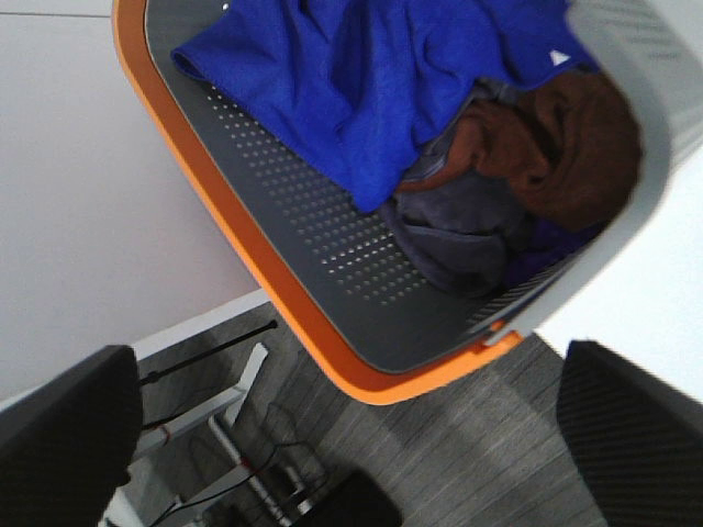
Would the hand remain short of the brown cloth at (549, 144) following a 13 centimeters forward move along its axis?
yes
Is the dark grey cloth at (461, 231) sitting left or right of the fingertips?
right
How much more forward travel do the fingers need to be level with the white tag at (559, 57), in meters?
0.29
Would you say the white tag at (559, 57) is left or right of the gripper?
right
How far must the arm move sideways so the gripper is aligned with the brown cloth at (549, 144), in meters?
right by 0.15
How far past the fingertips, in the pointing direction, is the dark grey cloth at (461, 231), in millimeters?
288
